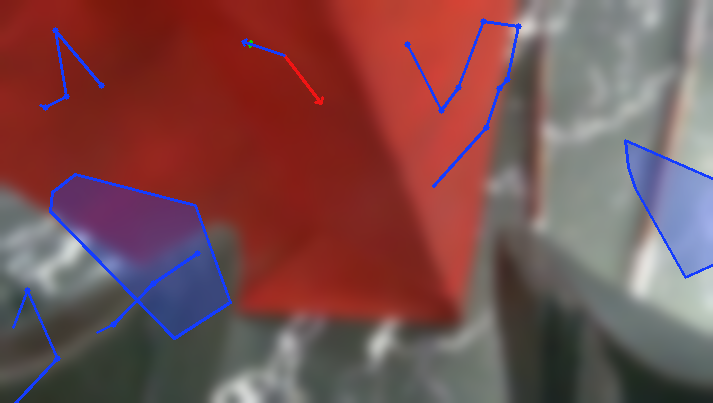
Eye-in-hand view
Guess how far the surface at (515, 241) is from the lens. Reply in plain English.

That's 12.9 centimeters.

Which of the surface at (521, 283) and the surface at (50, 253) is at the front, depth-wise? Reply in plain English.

The surface at (521, 283) sits closer.

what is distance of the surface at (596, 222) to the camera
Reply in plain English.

That's 30.4 centimeters.

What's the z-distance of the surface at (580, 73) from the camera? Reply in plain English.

It's about 33.1 centimeters away.

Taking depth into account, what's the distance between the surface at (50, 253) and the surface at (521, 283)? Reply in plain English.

About 31.7 centimeters apart.

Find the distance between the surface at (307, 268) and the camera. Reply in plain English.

Maybe 30.1 centimeters.

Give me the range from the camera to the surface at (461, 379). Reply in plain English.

Estimated at 29.5 centimeters.

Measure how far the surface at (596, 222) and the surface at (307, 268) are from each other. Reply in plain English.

About 13.0 centimeters, straight-line.

